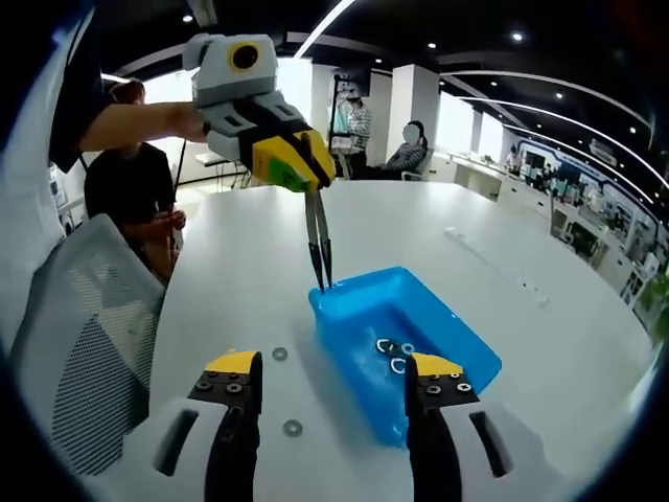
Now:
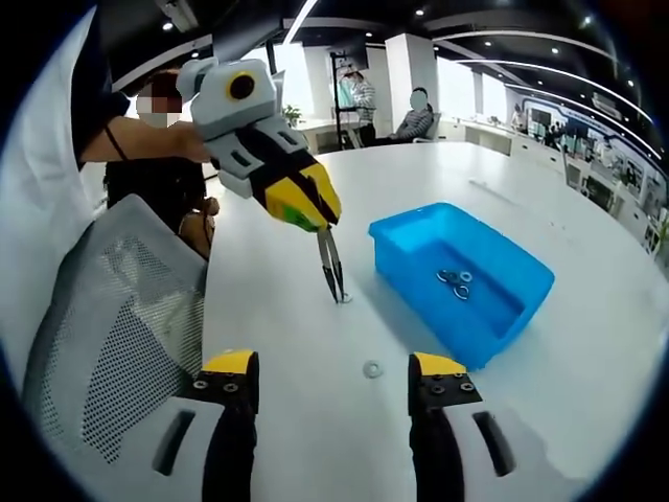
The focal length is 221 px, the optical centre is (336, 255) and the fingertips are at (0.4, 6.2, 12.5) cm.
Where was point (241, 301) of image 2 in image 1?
[189, 338]
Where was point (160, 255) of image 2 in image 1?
[122, 276]
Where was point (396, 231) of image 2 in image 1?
[340, 298]
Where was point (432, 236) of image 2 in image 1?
[382, 301]
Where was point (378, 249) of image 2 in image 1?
[317, 316]
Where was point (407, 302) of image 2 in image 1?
[336, 370]
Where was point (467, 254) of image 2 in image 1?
[417, 322]
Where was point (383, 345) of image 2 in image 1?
[306, 407]
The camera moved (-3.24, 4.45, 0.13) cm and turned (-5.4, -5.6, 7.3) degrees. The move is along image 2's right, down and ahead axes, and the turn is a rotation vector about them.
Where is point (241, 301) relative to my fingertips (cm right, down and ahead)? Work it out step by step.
In image 1: (189, 338)
Lens distortion: too large to triangulate
Estimated depth ≈ 22.2 cm
Right of the camera ≈ -10.3 cm
Down from the camera ≈ 5.0 cm
From the fingertips = (right, down, depth) − fingertips = (-10.3, 5.0, 22.2) − (0.4, 6.2, 12.5) = (-10.7, -1.2, 9.7) cm
Between the fingers? no
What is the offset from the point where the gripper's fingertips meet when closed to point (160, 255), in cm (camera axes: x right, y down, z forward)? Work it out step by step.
In image 1: (122, 276)
Lens distortion: too large to triangulate
Estimated depth ≈ 22.0 cm
Right of the camera ≈ -22.8 cm
Down from the camera ≈ 0.0 cm
From the fingertips = (right, down, depth) − fingertips = (-22.8, 0.0, 22.0) − (0.4, 6.2, 12.5) = (-23.2, -6.2, 9.5) cm
Between the fingers? no
